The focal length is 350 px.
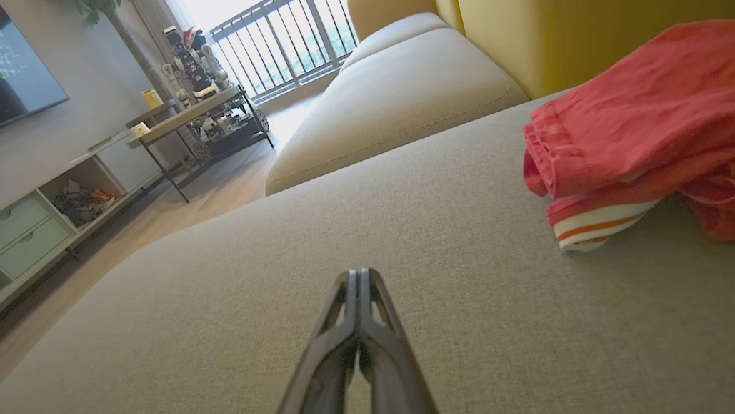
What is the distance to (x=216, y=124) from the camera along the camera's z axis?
304.8 centimetres

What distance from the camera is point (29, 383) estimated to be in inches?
13.63

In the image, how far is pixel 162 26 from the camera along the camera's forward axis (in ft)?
11.600

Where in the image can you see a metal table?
[198,109]

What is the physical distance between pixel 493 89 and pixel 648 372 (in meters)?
0.594

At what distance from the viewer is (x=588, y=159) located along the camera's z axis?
19.9cm

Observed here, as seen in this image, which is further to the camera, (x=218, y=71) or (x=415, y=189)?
(x=218, y=71)

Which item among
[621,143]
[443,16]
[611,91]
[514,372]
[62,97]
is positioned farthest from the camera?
[62,97]

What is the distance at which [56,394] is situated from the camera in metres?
0.307

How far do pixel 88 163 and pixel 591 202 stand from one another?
9.560 ft

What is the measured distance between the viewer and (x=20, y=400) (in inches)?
12.84

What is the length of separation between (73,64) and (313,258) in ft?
11.434

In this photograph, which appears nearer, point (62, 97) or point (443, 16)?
point (443, 16)

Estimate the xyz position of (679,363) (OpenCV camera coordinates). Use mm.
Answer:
(139, 69, 149)

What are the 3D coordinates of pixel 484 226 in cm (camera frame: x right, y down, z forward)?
(8.6, 1.5, 26.2)

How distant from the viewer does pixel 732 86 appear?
0.189 m

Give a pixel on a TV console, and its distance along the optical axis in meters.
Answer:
(3,242), 1.659 meters

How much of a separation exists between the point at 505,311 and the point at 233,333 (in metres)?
0.207

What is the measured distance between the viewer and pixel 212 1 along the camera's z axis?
378.9cm
